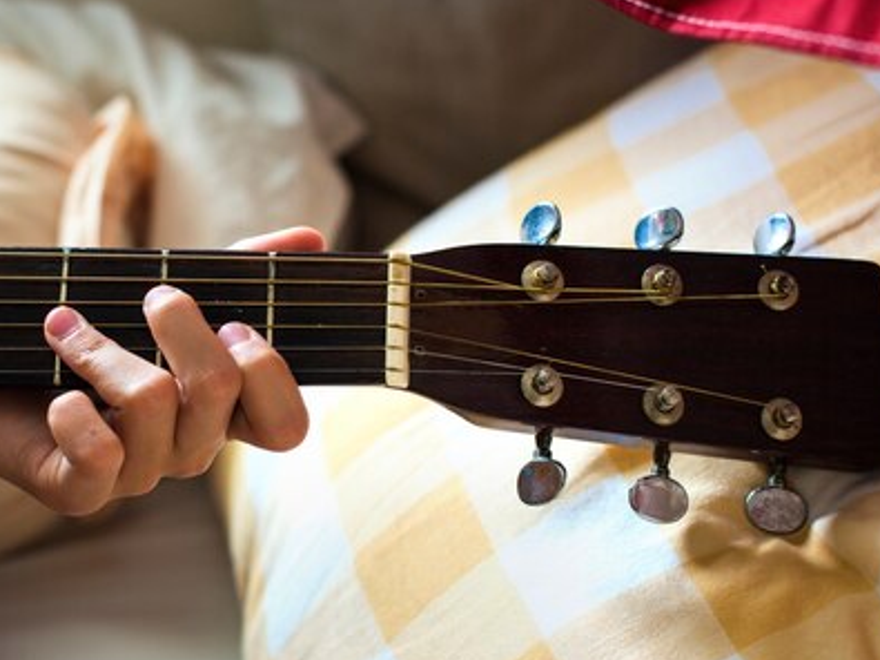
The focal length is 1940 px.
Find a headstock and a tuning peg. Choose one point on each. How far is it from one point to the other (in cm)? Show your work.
Headstock: at (665, 353), depth: about 64.2 cm
Tuning peg: at (660, 491), depth: about 63.0 cm
Offset in the image plane: about 4.5 cm
Depth offset = 64.2 - 63.0 = 1.2 cm
Total distance = sqrt(offset in the image plane^2 + depth offset^2) = sqrt(4.5^2 + 1.2^2) = 4.7 cm
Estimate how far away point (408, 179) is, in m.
1.017
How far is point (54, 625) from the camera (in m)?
0.850
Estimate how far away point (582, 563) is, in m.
0.657
